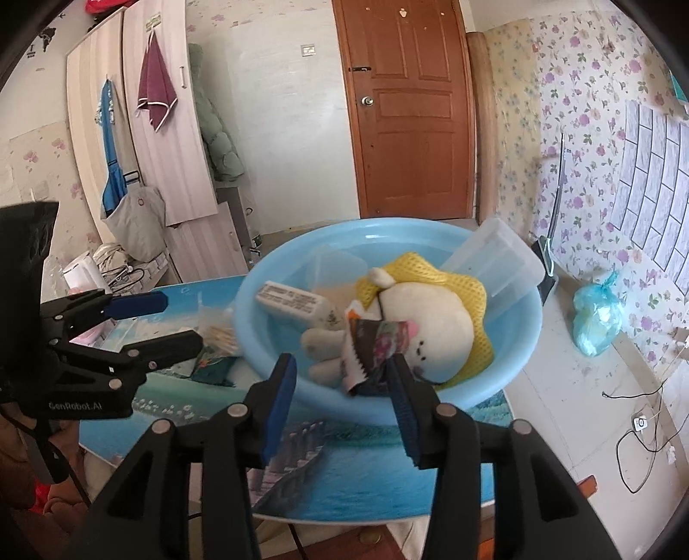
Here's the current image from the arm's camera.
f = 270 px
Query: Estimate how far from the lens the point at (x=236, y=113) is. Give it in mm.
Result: approx. 1219 mm
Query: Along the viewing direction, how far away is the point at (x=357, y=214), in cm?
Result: approx. 181.1 cm
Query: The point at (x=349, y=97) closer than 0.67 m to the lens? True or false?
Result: false
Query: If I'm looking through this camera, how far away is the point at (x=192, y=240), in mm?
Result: approx. 1050 mm
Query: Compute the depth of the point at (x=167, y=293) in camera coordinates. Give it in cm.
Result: approx. 43.2 cm
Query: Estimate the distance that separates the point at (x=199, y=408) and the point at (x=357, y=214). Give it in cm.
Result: approx. 173.7 cm
